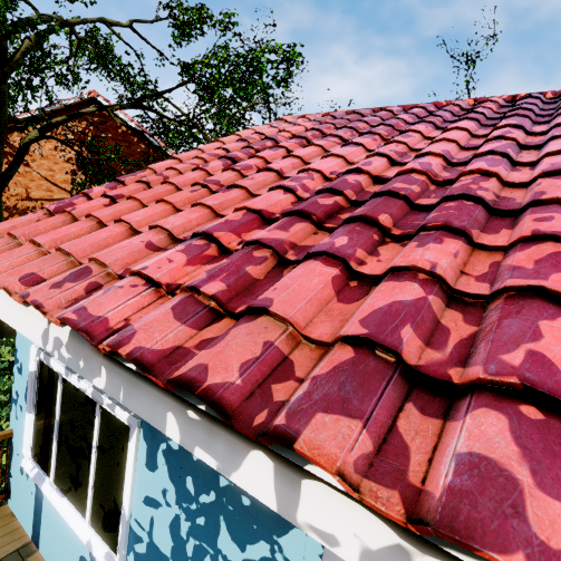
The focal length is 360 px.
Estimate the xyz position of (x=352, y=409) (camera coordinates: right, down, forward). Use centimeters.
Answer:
(23, 41, 116)

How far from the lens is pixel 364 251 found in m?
2.07

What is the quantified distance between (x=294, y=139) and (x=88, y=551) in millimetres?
5069

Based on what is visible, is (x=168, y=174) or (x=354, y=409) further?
(x=168, y=174)

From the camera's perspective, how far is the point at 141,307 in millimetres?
2084

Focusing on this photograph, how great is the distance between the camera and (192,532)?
2439 millimetres

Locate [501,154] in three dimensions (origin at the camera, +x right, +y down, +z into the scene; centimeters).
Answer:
(185, -106, 293)

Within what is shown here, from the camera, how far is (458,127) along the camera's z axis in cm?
385

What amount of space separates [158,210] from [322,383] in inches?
106

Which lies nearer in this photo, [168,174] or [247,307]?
[247,307]

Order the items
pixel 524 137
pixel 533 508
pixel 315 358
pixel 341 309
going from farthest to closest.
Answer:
pixel 524 137
pixel 341 309
pixel 315 358
pixel 533 508

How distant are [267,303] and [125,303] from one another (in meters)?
0.90

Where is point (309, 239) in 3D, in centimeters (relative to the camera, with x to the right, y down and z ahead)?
(20, -29, 243)

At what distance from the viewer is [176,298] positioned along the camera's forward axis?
1.96 m

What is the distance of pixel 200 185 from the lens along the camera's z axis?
383 centimetres

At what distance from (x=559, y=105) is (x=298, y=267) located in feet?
14.9

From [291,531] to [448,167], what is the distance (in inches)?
118

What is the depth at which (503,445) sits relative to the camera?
965mm

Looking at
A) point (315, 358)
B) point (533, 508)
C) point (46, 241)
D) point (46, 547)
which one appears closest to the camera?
point (533, 508)

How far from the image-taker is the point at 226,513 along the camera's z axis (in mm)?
2246

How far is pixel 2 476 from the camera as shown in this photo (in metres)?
5.62

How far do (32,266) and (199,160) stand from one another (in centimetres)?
292

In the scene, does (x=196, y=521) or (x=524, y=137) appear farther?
(x=524, y=137)
